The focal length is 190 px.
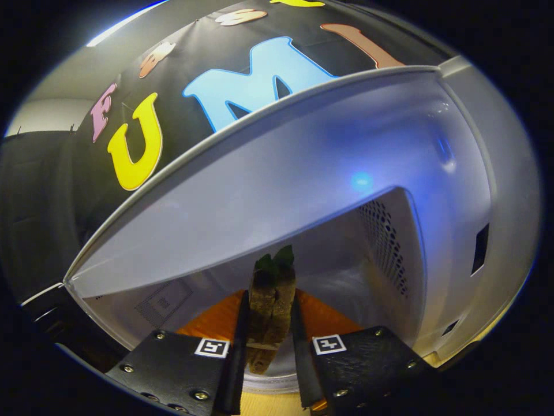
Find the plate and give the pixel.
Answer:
[284,381]

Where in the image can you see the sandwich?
[270, 305]

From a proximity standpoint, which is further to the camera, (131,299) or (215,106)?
(215,106)

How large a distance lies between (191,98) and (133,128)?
24.9 centimetres

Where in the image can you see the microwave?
(475, 144)

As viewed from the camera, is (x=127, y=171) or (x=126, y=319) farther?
(x=127, y=171)

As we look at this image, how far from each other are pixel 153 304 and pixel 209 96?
49.6 centimetres

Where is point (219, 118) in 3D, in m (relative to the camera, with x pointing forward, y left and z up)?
(0.367, 0.127, 0.234)

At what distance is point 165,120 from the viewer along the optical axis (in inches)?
15.57

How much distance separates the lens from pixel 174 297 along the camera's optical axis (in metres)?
0.240

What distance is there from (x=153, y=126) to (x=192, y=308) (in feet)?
1.745

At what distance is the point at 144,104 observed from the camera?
40.7 cm

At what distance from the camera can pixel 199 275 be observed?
0.305 m

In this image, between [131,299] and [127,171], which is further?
[127,171]

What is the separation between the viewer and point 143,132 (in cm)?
41.7

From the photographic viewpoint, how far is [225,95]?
353 millimetres

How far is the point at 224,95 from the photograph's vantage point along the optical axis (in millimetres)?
353

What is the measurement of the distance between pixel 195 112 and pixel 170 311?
0.480 metres

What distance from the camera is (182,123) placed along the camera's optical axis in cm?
38.8

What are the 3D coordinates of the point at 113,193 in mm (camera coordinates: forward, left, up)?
(478, 568, 66)
